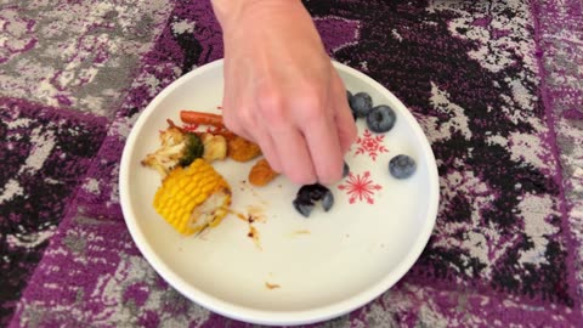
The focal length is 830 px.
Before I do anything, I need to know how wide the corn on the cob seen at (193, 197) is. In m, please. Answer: 0.045
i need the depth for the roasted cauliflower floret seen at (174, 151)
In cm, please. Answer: 52.3
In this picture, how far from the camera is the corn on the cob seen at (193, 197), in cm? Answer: 49.3
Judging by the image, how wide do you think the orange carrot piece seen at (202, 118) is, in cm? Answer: 0.8
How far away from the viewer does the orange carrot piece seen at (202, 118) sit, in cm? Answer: 55.1
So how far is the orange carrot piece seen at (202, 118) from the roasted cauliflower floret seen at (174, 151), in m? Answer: 0.039
